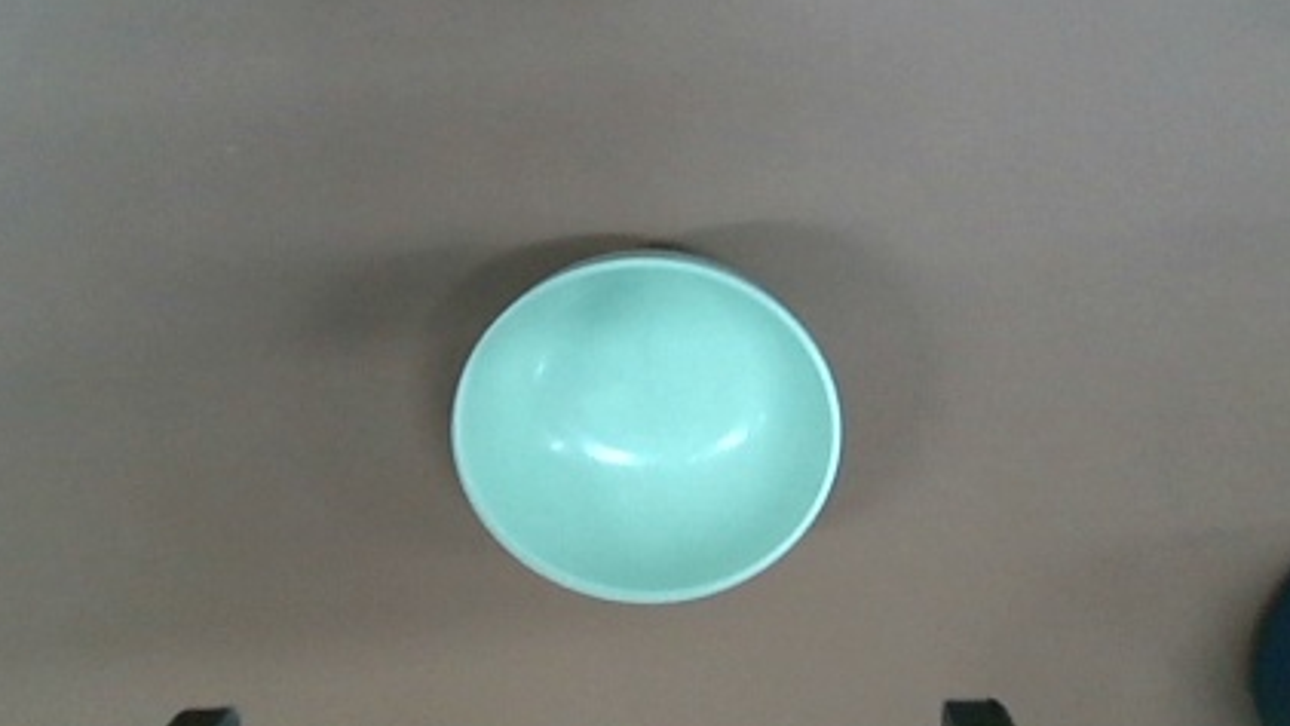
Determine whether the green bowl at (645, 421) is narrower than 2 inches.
no
